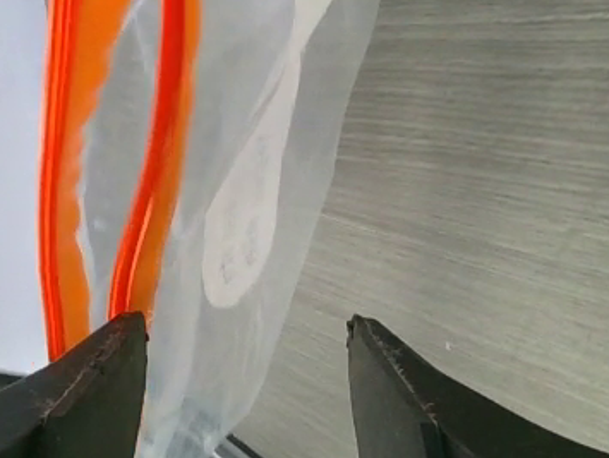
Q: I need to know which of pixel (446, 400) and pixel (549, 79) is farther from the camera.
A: Pixel (549, 79).
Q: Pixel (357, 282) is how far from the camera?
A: About 38.2 cm.
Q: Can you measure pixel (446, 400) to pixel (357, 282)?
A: About 28.7 cm.
